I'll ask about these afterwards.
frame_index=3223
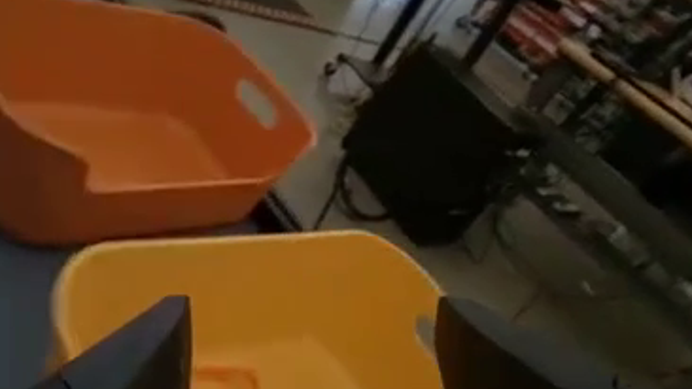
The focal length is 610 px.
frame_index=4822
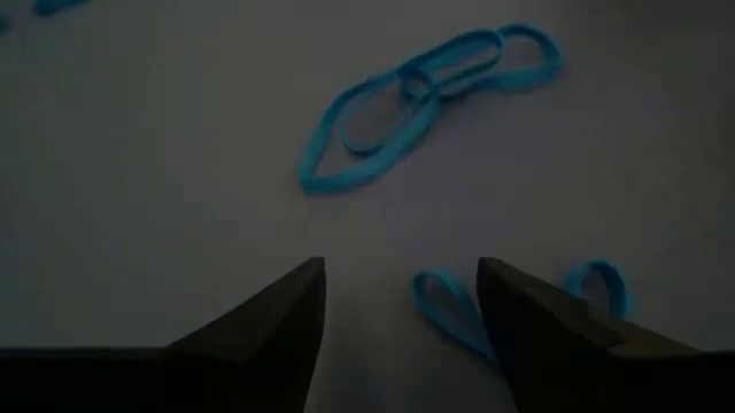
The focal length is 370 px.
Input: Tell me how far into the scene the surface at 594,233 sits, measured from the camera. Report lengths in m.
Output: 0.12 m
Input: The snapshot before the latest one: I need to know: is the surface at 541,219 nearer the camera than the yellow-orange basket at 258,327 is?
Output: No
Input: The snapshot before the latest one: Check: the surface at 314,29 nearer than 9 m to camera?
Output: Yes
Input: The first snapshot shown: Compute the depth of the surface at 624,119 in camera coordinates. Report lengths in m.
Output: 2.73 m
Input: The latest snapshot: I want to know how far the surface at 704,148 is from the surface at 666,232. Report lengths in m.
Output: 0.04 m
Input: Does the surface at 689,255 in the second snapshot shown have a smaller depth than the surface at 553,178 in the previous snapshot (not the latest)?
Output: Yes
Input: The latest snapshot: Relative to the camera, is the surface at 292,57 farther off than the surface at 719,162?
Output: Yes
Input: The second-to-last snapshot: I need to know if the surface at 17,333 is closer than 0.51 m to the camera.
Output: Yes
